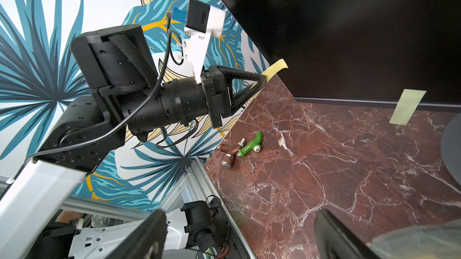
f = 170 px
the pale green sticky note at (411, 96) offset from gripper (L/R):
0.211 m right.
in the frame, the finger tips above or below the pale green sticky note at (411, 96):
Below.
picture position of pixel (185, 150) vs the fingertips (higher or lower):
Higher.
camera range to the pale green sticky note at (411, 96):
0.215 m.
